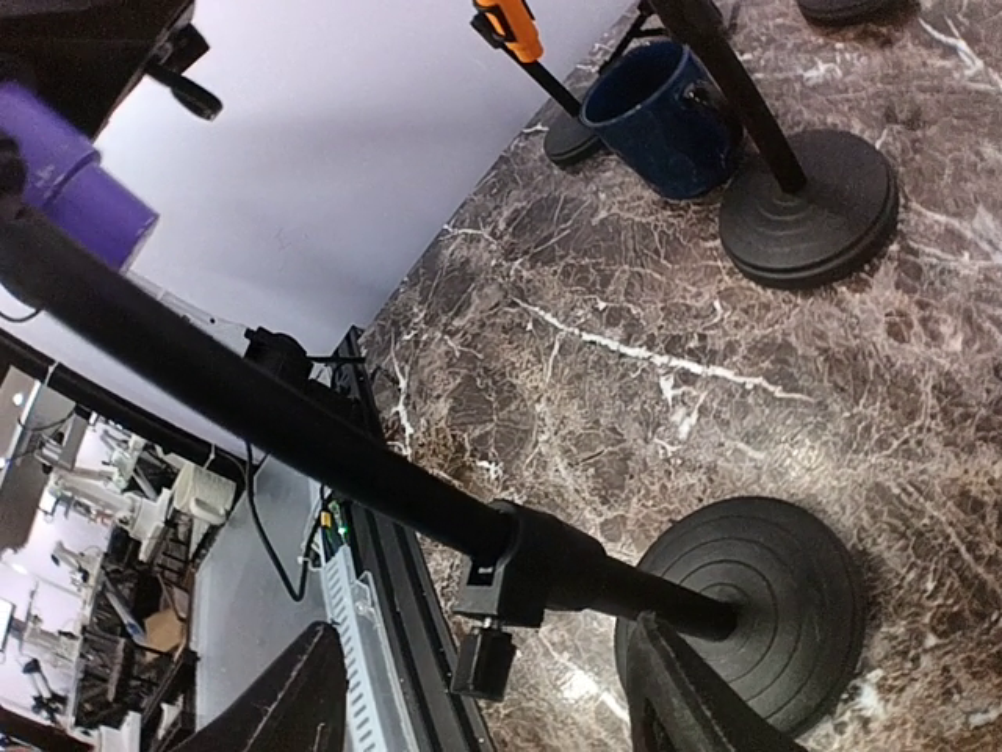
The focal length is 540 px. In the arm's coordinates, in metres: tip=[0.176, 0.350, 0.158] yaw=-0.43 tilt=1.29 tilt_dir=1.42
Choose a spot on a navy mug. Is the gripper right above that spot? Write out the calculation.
Navy mug: pixel (655, 108)
Where the gripper would land: (508, 653)
Gap right in the image ≈ 0.073 m
Gap up in the image ≈ 0.279 m
Image right, in the arm's axes = (cos(yaw), sin(yaw)) = (cos(-0.43), sin(-0.43)) = (0.909, -0.417)
Image up, in the arm's axes = (-sin(yaw), cos(yaw)) = (0.417, 0.909)
Move = gap right * image right + gap up * image up = 0.073 * (0.909, -0.417) + 0.279 * (0.417, 0.909) = (0.183, 0.223) m
Goal = tip + move = (0.176, 0.350) + (0.183, 0.223) = (0.359, 0.573) m
Length of the move = sqrt(0.183^2 + 0.223^2) = 0.288 m
Lined up (within 0.02 m)? 0.288 >= 0.02, so no
